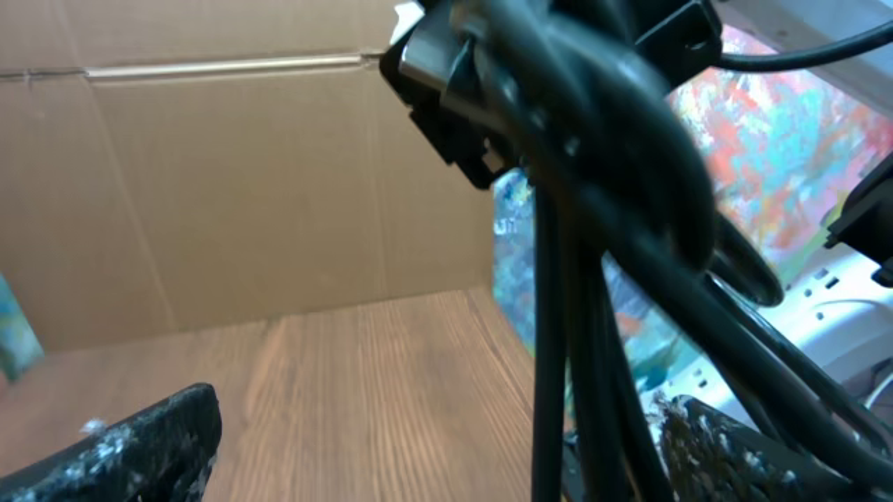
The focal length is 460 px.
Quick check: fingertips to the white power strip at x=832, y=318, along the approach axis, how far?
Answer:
16cm.
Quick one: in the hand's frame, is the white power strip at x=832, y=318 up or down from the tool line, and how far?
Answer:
8cm down.
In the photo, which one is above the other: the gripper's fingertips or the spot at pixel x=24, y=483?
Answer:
The gripper's fingertips.
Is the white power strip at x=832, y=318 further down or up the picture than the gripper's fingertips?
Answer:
Up.
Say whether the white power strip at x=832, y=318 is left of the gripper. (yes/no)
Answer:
No.
